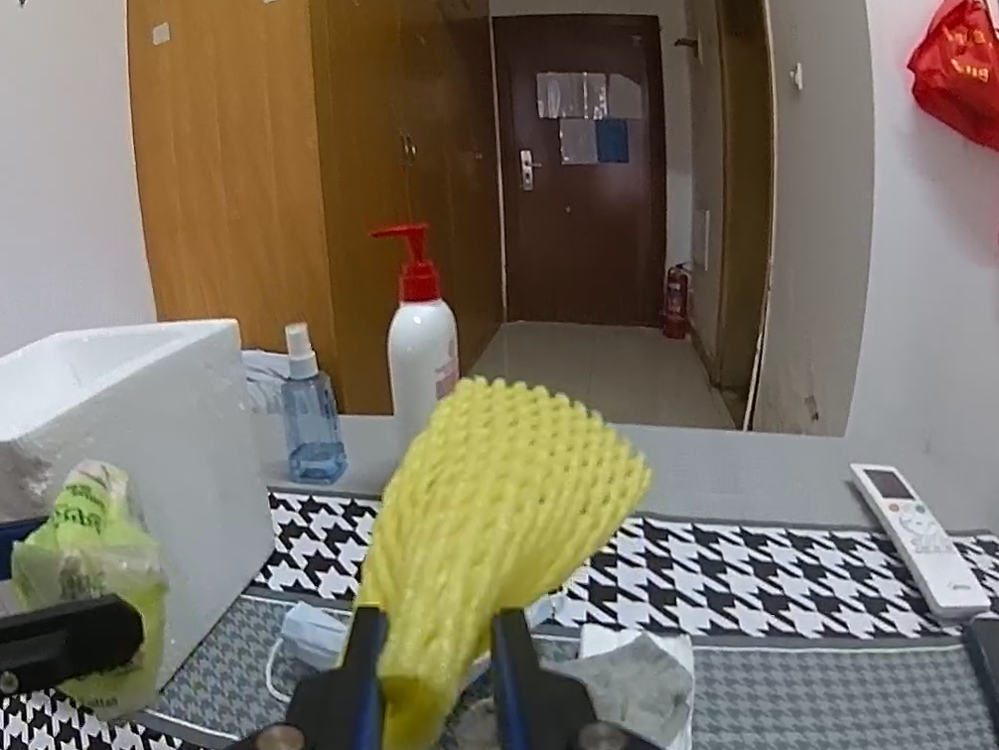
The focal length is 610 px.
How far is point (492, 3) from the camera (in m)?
2.978
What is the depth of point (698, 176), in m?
2.922
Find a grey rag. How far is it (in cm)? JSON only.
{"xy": [637, 667], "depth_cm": 25.0}
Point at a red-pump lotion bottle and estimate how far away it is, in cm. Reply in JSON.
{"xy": [423, 359], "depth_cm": 39.6}
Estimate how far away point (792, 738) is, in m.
0.230
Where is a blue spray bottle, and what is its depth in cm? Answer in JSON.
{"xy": [311, 418], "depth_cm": 47.3}
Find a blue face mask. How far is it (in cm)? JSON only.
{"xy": [319, 627], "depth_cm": 27.4}
